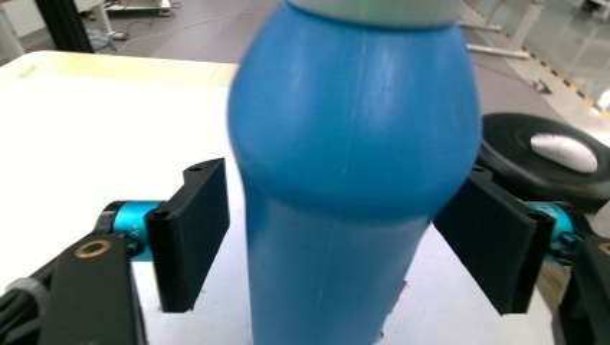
**What's the camera depth reading for the bottle near 353,178?
A: 10.4 cm
B: 7.1 cm**
B

**What's the camera depth reading for point 105,178?
A: 12.5 cm
B: 26.4 cm**
B

**What's the camera depth reading for point 51,247?
A: 21.0 cm
B: 10.2 cm
C: 43.4 cm**
A

**What's the camera depth reading for point 81,144?
A: 29.4 cm
B: 58.8 cm
C: 117.5 cm
D: 14.7 cm**
A

